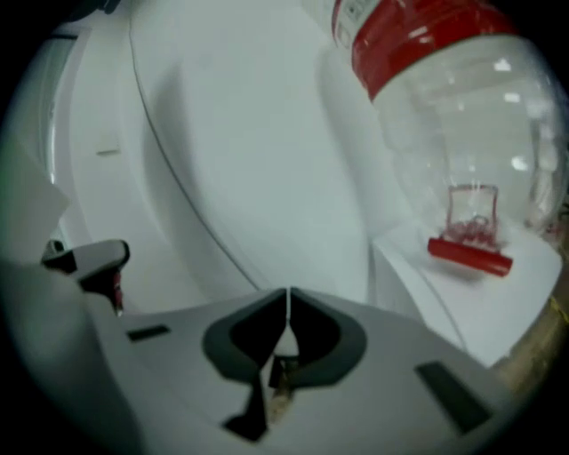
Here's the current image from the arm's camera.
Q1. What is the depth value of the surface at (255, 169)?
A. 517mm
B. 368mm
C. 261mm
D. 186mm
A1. C.

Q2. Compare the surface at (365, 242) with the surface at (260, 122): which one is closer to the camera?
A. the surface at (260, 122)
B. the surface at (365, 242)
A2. A.

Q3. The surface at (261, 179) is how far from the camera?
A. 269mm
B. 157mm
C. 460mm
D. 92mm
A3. A.

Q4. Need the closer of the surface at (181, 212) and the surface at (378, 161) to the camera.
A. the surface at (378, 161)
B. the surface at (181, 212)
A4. A.

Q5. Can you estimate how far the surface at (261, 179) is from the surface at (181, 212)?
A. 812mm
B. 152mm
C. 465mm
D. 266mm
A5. D.

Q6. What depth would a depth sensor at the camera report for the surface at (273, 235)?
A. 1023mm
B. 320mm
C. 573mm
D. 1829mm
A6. B.

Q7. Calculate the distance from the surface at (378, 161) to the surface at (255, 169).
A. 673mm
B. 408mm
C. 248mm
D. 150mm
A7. C.

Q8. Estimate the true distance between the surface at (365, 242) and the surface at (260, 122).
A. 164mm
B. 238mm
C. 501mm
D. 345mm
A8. D.

